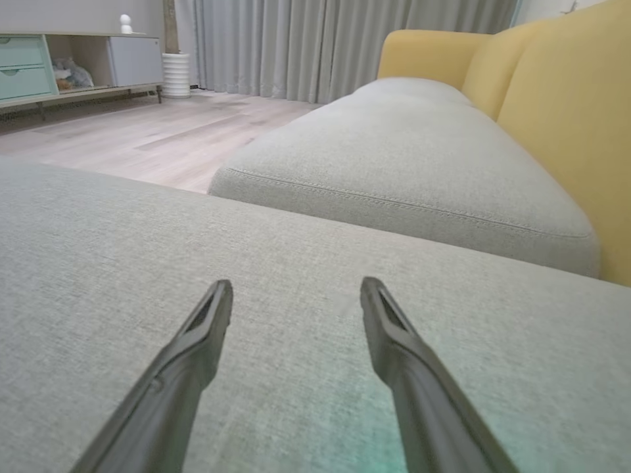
**Question:** Estimate depth: pixel column 26, row 406.
[A] 0.3 ft
[B] 0.1 ft
[C] 0.2 ft
[D] 0.4 ft
**Answer:** [A]

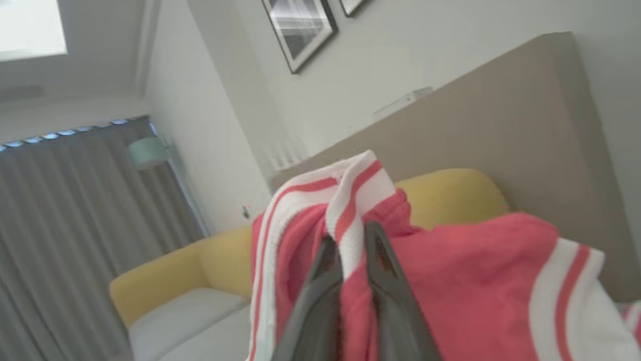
**Question:** Estimate depth: the beige panel located at column 507, row 148.
[A] 2.6 ft
[B] 1.2 ft
**Answer:** [A]

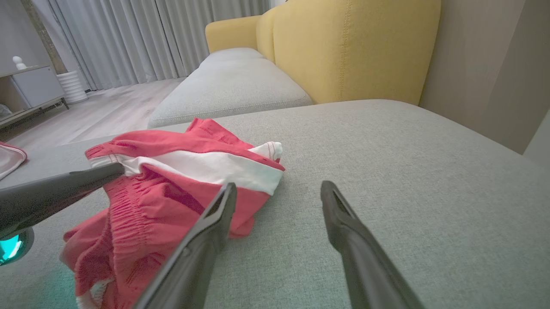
**Question:** Estimate depth: the yellow backrest located at column 352, row 47.
[A] 1.0 ft
[B] 1.9 ft
**Answer:** [B]

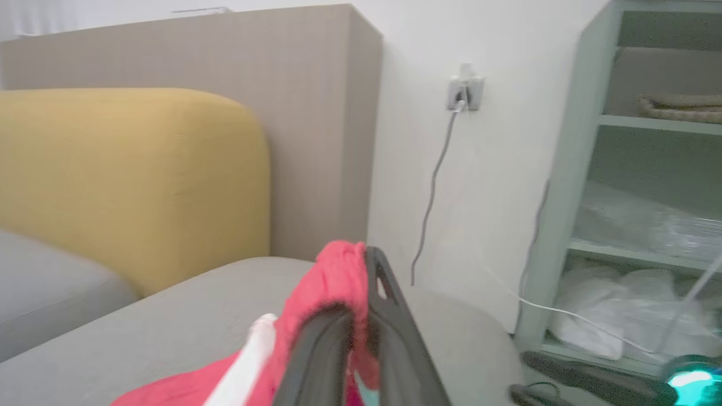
**Question:** Estimate depth: pixel column 643, row 348.
[A] 2.2 ft
[B] 4.1 ft
[C] 7.7 ft
**Answer:** [A]

